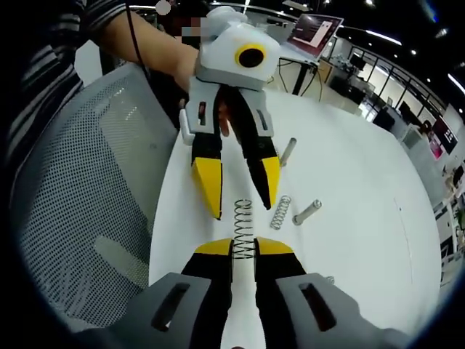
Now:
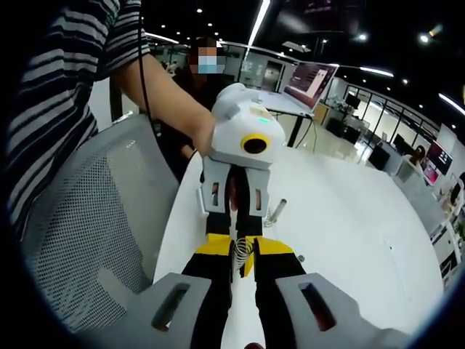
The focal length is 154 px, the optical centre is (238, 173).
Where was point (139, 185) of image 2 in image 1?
[132, 133]
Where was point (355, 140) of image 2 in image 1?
[360, 101]
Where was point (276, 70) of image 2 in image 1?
[276, 27]
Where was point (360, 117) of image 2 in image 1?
[365, 79]
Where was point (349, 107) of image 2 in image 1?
[353, 68]
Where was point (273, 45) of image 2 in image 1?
[272, 4]
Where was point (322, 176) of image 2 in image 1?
[330, 124]
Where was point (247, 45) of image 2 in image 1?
[244, 4]
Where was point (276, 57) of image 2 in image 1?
[276, 16]
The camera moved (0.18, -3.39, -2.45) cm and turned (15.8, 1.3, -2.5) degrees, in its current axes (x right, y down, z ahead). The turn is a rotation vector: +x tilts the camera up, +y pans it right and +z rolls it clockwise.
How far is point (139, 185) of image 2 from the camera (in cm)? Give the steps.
Same point in image 1: (132, 133)
Lens distortion: too large to triangulate
Depth by eye ≈ 22.0 cm
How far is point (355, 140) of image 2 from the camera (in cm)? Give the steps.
Same point in image 1: (360, 101)
Lens distortion: too large to triangulate
Depth by eye ≈ 358.5 cm
